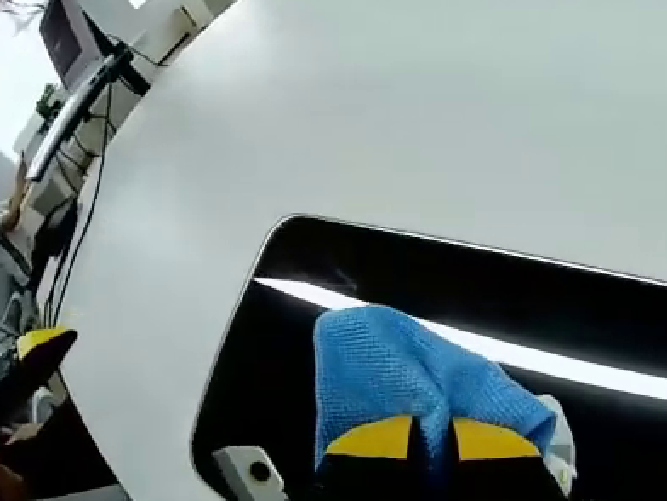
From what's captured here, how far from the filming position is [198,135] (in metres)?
0.344

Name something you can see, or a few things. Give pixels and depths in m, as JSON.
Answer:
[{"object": "big round white worktop", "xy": [530, 67], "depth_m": 0.193}, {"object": "soft blue cleaning cloth", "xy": [393, 382], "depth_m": 0.107}]

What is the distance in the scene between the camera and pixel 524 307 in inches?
5.01

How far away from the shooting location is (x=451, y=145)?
0.619ft

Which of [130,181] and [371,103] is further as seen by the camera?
[130,181]

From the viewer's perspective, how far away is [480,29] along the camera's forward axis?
0.235 metres

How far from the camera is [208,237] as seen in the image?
0.250 meters

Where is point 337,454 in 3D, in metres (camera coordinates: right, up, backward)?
(-0.001, -0.053, -0.083)

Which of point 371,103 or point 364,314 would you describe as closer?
point 364,314

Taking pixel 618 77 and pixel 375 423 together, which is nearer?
pixel 375 423

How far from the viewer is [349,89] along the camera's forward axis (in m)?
0.259

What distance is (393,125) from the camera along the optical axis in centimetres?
21.7

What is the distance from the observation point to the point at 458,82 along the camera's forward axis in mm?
213

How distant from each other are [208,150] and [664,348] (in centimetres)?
35.7

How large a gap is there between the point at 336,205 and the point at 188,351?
0.131 metres

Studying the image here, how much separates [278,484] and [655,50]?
0.372 meters

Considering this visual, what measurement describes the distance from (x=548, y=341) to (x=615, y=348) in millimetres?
28

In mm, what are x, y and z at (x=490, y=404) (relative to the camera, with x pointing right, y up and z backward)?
(47, -48, -96)
